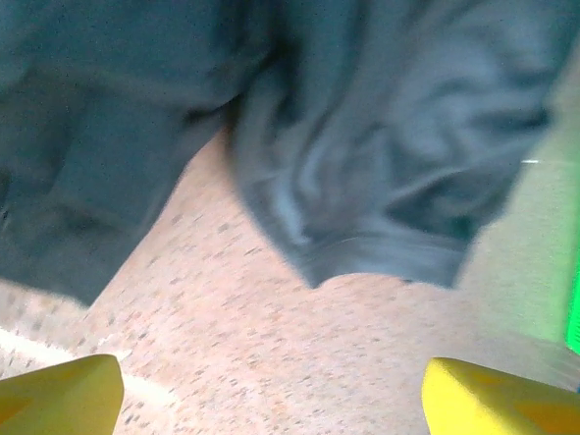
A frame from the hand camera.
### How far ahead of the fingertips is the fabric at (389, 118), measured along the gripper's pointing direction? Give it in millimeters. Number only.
189

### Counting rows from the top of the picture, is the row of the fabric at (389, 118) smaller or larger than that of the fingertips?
smaller

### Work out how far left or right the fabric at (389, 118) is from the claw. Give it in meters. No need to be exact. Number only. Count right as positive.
0.08

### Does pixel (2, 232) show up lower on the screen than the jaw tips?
no

